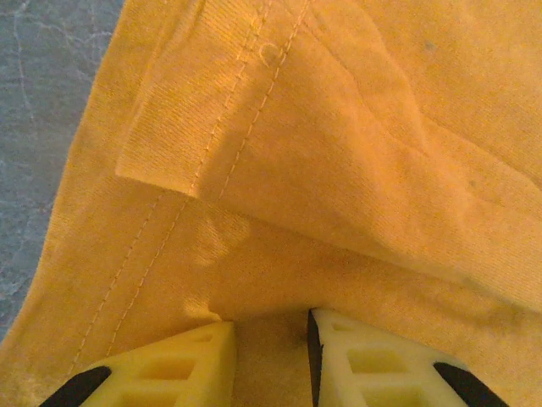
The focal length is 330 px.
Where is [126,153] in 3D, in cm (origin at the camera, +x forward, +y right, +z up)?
(8.5, -3.6, 1.3)

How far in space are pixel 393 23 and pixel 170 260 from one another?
3.47 inches

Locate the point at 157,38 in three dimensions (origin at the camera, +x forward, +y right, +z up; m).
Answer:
(0.083, -0.028, 0.042)

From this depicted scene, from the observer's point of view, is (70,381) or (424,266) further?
(424,266)

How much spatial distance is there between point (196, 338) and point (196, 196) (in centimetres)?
3.7

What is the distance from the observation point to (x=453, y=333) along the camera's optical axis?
0.344 ft

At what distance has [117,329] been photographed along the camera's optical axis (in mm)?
91

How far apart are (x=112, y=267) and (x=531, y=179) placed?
0.403 ft

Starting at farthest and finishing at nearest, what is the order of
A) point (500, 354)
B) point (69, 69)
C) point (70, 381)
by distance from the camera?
point (500, 354) → point (69, 69) → point (70, 381)

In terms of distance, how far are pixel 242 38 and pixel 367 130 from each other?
41mm

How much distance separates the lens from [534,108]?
0.313ft

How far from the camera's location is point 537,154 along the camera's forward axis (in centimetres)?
9.7

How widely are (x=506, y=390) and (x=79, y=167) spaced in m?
0.146

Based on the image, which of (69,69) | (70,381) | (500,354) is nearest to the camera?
(70,381)

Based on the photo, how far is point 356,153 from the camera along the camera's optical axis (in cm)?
8.9

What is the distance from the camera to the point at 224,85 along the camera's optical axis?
0.283 feet

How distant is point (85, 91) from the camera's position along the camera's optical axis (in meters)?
0.084

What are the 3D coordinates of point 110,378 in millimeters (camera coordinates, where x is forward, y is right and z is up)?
(65, -31, -34)

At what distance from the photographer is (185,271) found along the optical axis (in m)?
0.093

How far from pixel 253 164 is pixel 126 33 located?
0.149ft

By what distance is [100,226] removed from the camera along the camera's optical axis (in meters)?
0.089

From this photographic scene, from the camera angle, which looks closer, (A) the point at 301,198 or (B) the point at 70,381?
(B) the point at 70,381
